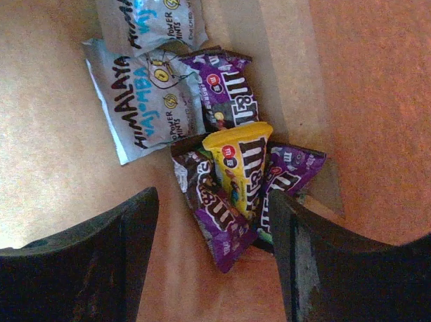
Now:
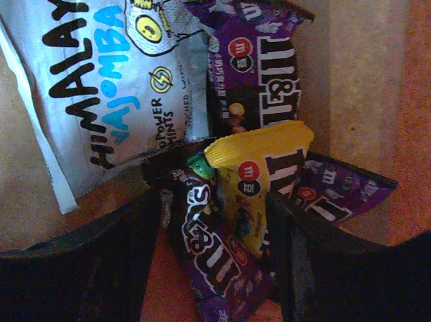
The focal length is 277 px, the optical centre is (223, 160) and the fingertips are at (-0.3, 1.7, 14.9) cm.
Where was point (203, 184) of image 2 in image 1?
[206, 160]
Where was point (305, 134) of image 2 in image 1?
[266, 128]
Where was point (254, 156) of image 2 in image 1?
[231, 142]
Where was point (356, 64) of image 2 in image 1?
[293, 82]
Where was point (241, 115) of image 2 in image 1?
[222, 119]
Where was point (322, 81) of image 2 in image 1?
[275, 95]
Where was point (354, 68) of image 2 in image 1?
[292, 84]
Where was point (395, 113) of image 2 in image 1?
[326, 111]
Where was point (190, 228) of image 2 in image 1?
[201, 189]
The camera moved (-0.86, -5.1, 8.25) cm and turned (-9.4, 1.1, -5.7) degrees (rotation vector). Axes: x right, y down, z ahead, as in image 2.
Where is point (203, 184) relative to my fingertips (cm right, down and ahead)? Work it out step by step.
In image 1: (206, 160)
Lens distortion: small
Without the rotation = (206, 160) rotated by (9.4, -1.1, 5.7) degrees = (203, 112)
Shift in y = 112 - 184 = -72 px
Pixels from centre = 112 - 160 = -48 px
Depth = (focal length * move down - pixels from centre * move ahead) / shift = (277 * (-5.1) - (-48) * 8.25) / (-72) = (-1412.7 - (-396)) / (-72) = -1016.7 / (-72) = 14.1 cm
Right of the camera = (x - centre x) * depth / focal length = (203 - 223) * 14.1 / 277 = -1.0 cm
Down from the camera = (y - centre y) * depth / focal length = (184 - 160) * 14.1 / 277 = 1.2 cm
Offset = (right, down, depth) - fingertips = (-1.0, 1.2, 14.1) - (-0.3, 1.7, 14.9) = (-0.7, -0.5, -0.8) cm
Between the fingers? maybe
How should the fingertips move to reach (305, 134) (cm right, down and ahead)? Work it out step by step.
In image 1: (266, 128)
Lens distortion: small
Without the rotation = (266, 128) rotated by (9.4, -1.1, 5.7) degrees = (267, 85)
Shift in y = 85 - 134 = -49 px
Pixels from centre = 85 - 160 = -75 px
Depth = (focal length * move down - pixels from centre * move ahead) / shift = (277 * (-5.1) - (-75) * 8.25) / (-49) = (-1412.7 - (-618.75)) / (-49) = -793.95 / (-49) = 16.2 cm
Right of the camera = (x - centre x) * depth / focal length = (305 - 223) * 16.2 / 277 = 4.8 cm
Down from the camera = (y - centre y) * depth / focal length = (134 - 160) * 16.2 / 277 = -1.5 cm
Offset = (right, down, depth) - fingertips = (4.8, -1.5, 16.2) - (-0.3, 1.7, 14.9) = (5.1, -3.2, 1.3) cm
Between the fingers? no
